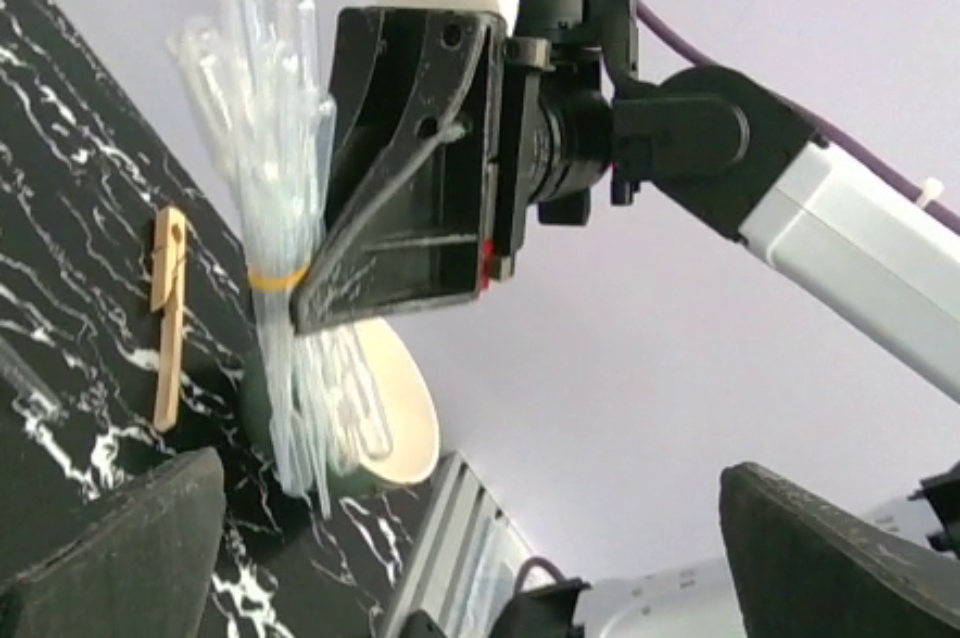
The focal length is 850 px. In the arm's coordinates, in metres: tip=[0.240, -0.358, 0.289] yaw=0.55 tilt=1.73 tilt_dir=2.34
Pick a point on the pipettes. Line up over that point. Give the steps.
Pipettes: at (270, 215)
Going straight down, the gripper lands: below the image
Offset right in the image ~ -0.036 m
Offset up in the image ~ 0.115 m
Image right, in the arm's axes = (cos(yaw), sin(yaw)) = (cos(0.55), sin(0.55)) = (0.853, 0.523)
Image up, in the arm's axes = (-sin(yaw), cos(yaw)) = (-0.523, 0.853)
Move = offset right * image right + offset up * image up = -0.036 * (0.853, 0.523) + 0.115 * (-0.523, 0.853) = (-0.091, 0.079) m
New position = tip + move = (0.240, -0.358) + (-0.091, 0.079) = (0.149, -0.279) m
Distance to move = sqrt((-0.091)**2 + 0.079**2) = 0.121 m
Already lined up (within 0.02 m)? 0.121 >= 0.02, so no
